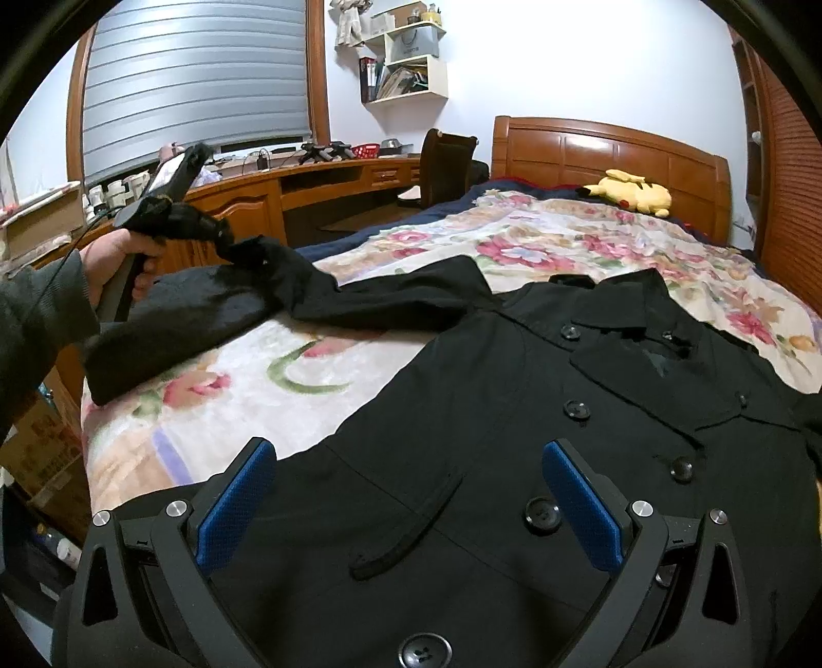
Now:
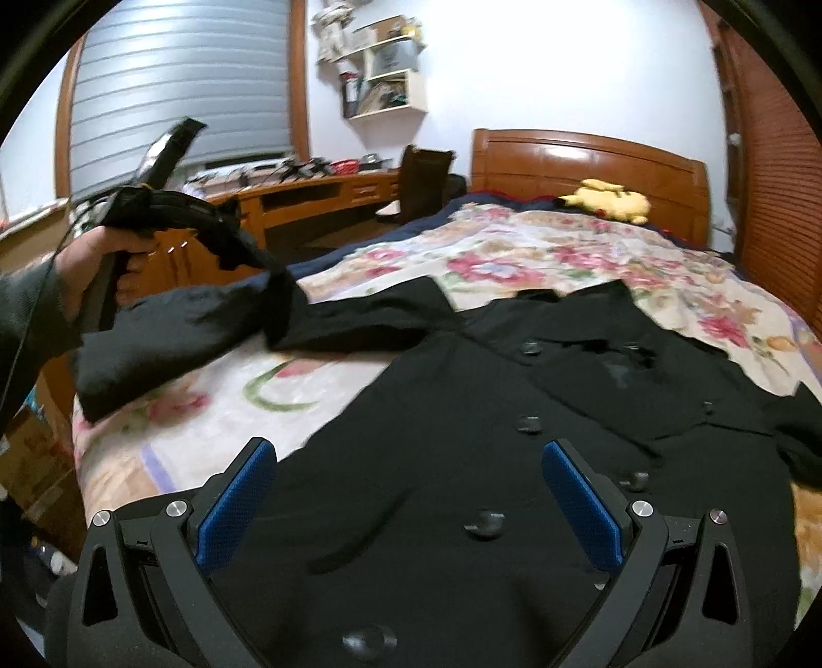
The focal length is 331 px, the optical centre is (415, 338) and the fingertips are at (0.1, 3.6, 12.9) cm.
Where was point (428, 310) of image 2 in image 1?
[466, 290]
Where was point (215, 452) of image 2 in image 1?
[234, 438]
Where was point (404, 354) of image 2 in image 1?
[442, 334]
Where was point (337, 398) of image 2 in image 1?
[372, 379]
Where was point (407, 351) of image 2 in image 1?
[445, 331]
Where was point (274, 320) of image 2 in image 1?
[296, 300]
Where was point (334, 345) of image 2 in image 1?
[368, 322]
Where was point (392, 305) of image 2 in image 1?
[427, 284]
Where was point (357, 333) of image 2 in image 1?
[393, 310]
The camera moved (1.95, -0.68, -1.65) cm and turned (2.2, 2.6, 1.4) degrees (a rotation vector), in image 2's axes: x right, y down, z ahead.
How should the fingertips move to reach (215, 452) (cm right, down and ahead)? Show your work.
Same point in image 1: (234, 438)
Lens distortion: too large to triangulate
Estimated depth: about 18.8 cm
Right of the camera: about -13.9 cm
Down from the camera: about 7.9 cm
From the fingertips = (right, down, depth) - fingertips = (-13.9, 7.9, 18.8) - (0.1, 3.6, 12.9) = (-14.0, 4.3, 5.9) cm
Between the fingers? no
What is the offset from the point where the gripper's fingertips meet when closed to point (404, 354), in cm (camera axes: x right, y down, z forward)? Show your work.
Same point in image 1: (442, 334)
Lens distortion: small
Without the rotation = (442, 334) rotated by (-2.2, -2.6, -1.4) degrees = (427, 346)
Disparity in x = 427 - 404 = 23 px
Pixels from centre = 427 - 415 = 12 px
Depth = (focal length * move right - pixels from centre * move ahead) / disparity = (331 * 1.95 - 12 * (-1.65)) / 23 = (645.45 - (-19.8)) / 23 = 665.25 / 23 = 28.9 cm
Right of the camera = (x - centre x) * depth / focal length = (404 - 415) * 28.9 / 331 = -1.0 cm
Down from the camera = (y - centre y) * depth / focal length = (354 - 338) * 28.9 / 331 = 1.4 cm
From the fingertips = (right, down, depth) - fingertips = (-1.0, 1.4, 28.9) - (0.1, 3.6, 12.9) = (-1.1, -2.2, 16.0) cm
Between the fingers? no
